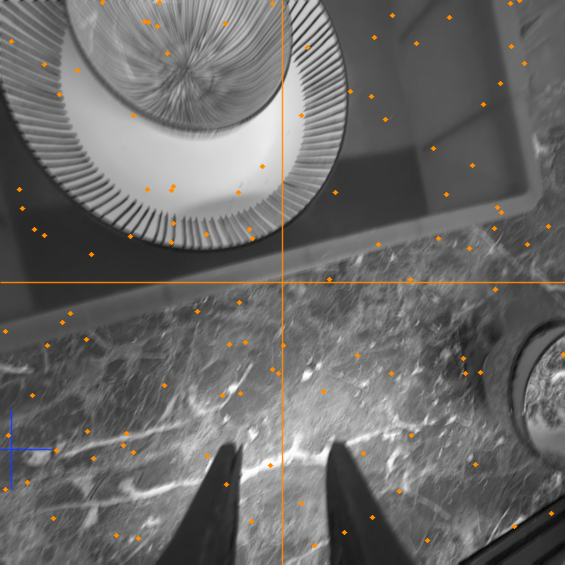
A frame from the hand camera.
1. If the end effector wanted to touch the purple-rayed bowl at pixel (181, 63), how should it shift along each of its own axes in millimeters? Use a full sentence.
Expressed in the hand's own frame, the displacement to the purple-rayed bowl at pixel (181, 63) is 62 millimeters left, 114 millimeters up and 180 millimeters forward.
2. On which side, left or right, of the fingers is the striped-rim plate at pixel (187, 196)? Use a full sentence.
To line up with the striped-rim plate at pixel (187, 196), the gripper must shift left.
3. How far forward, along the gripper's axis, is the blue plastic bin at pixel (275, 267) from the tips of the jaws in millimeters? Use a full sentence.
In the gripper's forward direction, the gap from the tips to the blue plastic bin at pixel (275, 267) measures 90 millimeters.
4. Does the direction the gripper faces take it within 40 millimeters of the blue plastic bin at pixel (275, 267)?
Yes
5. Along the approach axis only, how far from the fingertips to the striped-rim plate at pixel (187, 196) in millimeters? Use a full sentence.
The axial distance from the jaws to the striped-rim plate at pixel (187, 196) is 156 millimeters.
